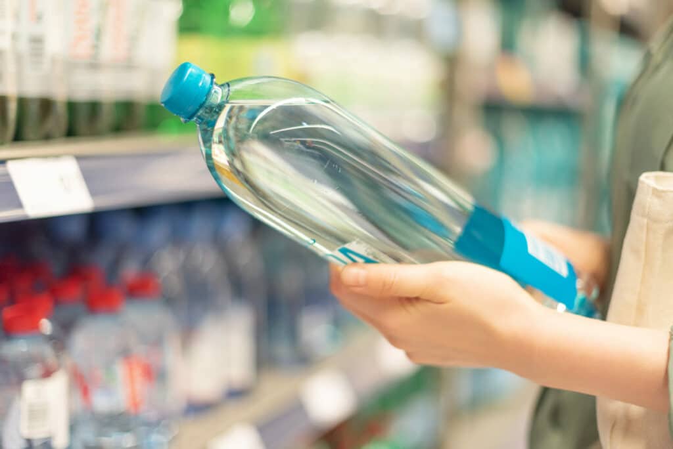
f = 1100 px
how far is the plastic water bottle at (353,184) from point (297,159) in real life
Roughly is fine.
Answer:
about 0.05 m
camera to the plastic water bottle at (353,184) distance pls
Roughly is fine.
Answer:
about 0.75 m
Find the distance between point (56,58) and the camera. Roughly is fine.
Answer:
about 0.76 m
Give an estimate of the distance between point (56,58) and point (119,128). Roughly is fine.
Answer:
about 0.11 m
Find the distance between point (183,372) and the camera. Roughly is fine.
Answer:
about 0.96 m
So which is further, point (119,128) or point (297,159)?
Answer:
point (119,128)
